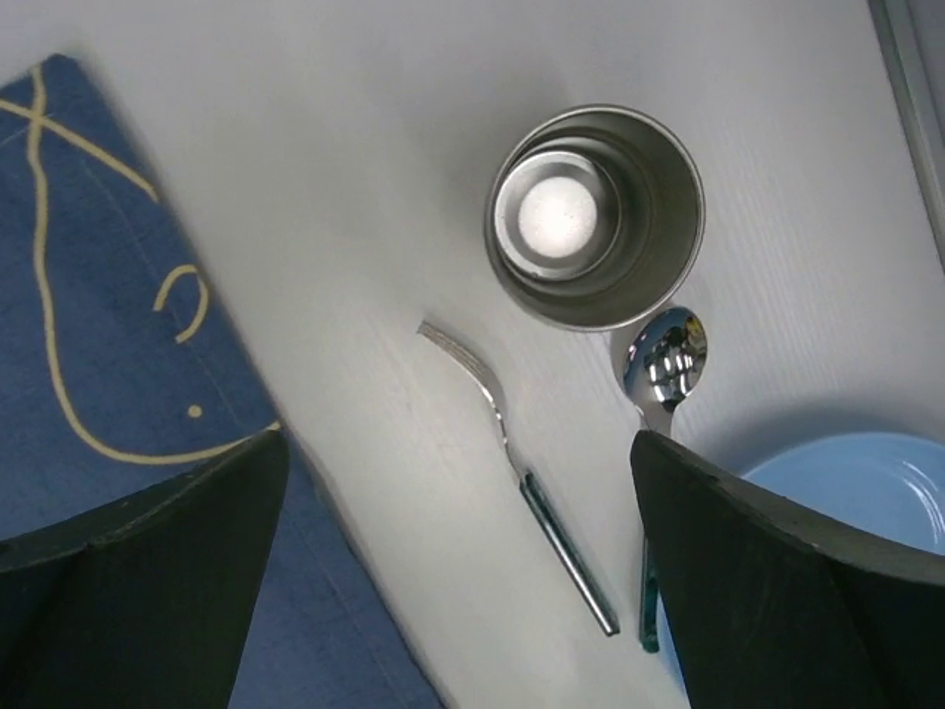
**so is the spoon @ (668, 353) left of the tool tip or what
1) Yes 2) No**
2) No

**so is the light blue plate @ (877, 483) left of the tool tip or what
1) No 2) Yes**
1) No

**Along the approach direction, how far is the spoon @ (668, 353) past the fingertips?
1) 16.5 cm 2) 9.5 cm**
2) 9.5 cm

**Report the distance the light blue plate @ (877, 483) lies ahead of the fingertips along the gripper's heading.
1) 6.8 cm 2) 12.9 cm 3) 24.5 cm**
1) 6.8 cm

